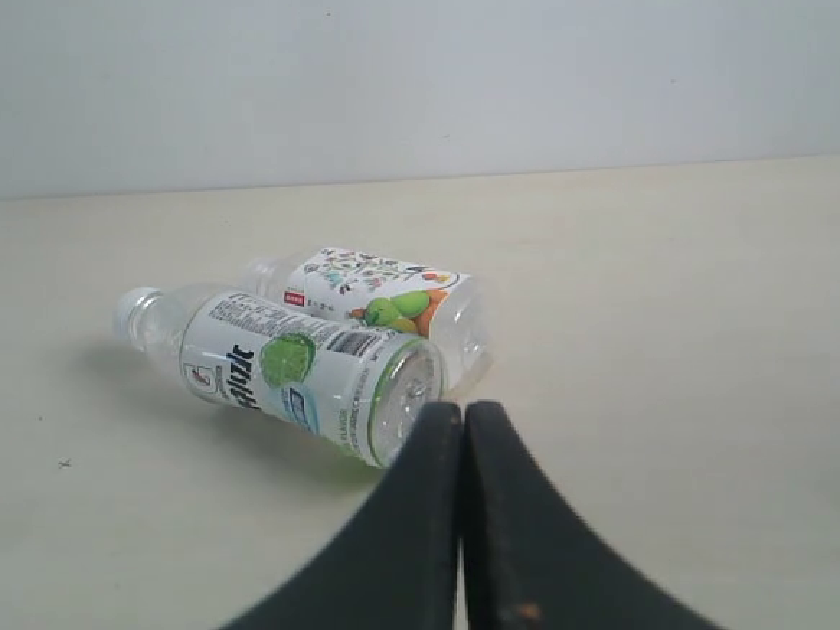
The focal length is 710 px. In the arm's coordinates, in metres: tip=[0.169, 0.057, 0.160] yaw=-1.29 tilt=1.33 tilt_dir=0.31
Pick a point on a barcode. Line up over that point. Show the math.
Barcode: pixel (347, 342)
Spot straight below the gripper: below the image
Offset right in the image ≈ -0.069 m
Offset up in the image ≈ 0.179 m
Image right, in the arm's axes = (cos(yaw), sin(yaw)) = (cos(-1.29), sin(-1.29)) = (0.277, -0.961)
Image up, in the arm's axes = (-sin(yaw), cos(yaw)) = (0.961, 0.277)
Move = offset right × image right + offset up × image up = -0.069 × (0.277, -0.961) + 0.179 × (0.961, 0.277) = (0.153, 0.116) m
Goal = tip + move = (0.169, 0.057) + (0.153, 0.116) = (0.322, 0.173) m
Distance to move = √(0.153² + 0.116²) = 0.192 m
Lined up before moving (within 0.02 m)? 0.192 ≥ 0.02, so no
